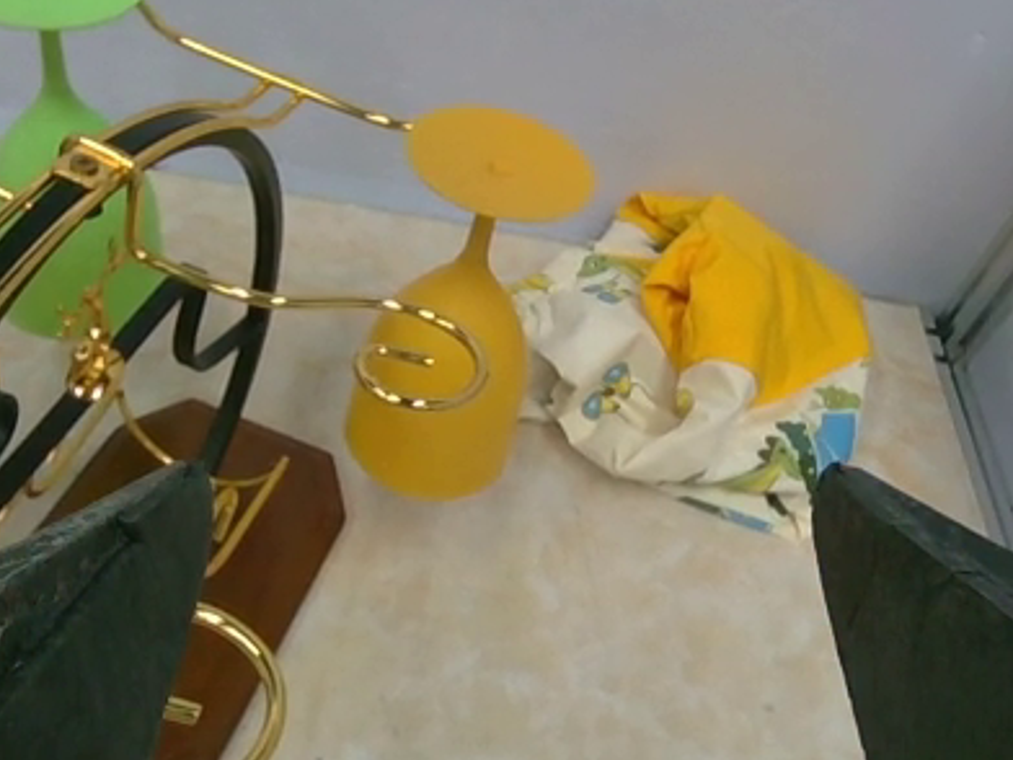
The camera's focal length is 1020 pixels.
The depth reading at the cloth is 23.3 inches.
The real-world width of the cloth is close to 8.8 inches.
